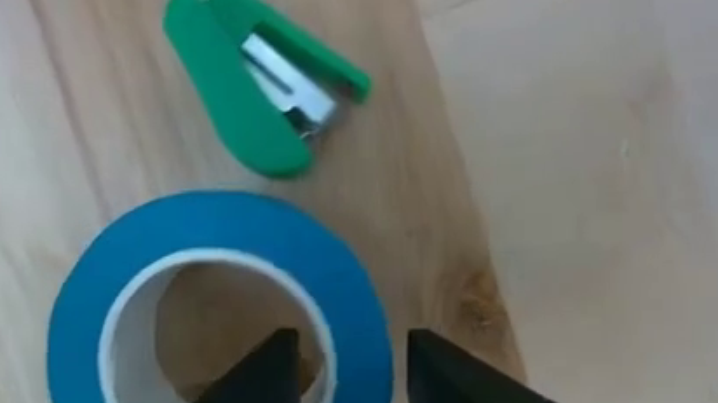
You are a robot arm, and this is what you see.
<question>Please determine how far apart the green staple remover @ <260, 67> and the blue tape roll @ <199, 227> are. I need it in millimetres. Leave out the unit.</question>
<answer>32</answer>
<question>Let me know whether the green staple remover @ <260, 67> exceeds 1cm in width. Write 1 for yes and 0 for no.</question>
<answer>1</answer>
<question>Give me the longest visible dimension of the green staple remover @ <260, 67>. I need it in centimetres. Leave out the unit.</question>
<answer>3.5</answer>
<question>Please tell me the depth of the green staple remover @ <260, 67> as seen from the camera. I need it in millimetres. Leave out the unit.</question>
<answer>103</answer>
